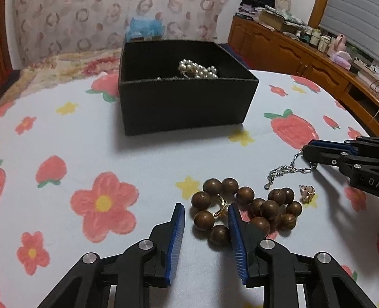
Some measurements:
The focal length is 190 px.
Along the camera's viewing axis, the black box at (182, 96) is 158 mm out.
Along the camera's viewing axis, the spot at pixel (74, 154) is 155 mm out.
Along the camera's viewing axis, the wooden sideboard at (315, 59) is 1042 mm out.
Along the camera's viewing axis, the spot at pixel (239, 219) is 96 mm out.
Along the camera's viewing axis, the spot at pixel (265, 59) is 1519 mm out.
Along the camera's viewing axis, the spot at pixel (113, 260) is 67 mm out.
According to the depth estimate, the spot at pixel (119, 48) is 1087 mm from the camera.
